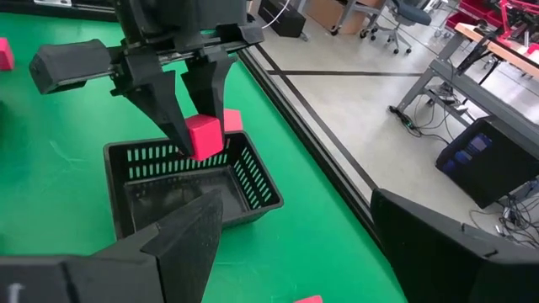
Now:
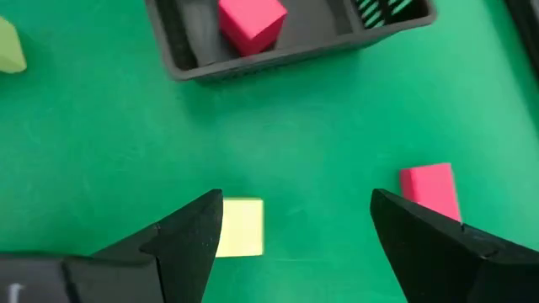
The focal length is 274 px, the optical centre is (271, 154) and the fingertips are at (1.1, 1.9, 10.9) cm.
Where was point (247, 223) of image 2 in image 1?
out of view
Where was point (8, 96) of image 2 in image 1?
out of view
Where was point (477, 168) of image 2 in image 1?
[342, 298]
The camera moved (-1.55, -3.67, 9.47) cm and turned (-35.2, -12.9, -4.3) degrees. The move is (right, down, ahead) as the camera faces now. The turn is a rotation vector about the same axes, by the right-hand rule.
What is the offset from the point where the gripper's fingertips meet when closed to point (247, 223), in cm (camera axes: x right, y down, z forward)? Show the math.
Same point in image 1: out of view, so can't triangulate
Estimated depth ≈ 13.3 cm
Right of the camera = (x − centre x) × depth ÷ focal length = (247 − 271) × 13.3 ÷ 274 = -1.2 cm
Down from the camera = (y − centre y) × depth ÷ focal length = (223 − 154) × 13.3 ÷ 274 = 3.3 cm
From the fingertips = (right, down, depth) − fingertips = (-1.2, 3.3, 13.3) − (1.1, 1.9, 10.9) = (-2.3, 1.4, 2.4) cm
Between the fingers? no
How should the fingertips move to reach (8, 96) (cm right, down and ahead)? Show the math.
Same point in image 1: out of view, so can't triangulate
Estimated depth ≈ 15.4 cm
Right of the camera ≈ -15.0 cm
Down from the camera ≈ -3.3 cm
From the fingertips = (right, down, depth) − fingertips = (-15.0, -3.3, 15.4) − (1.1, 1.9, 10.9) = (-16.1, -5.2, 4.5) cm
Between the fingers? no
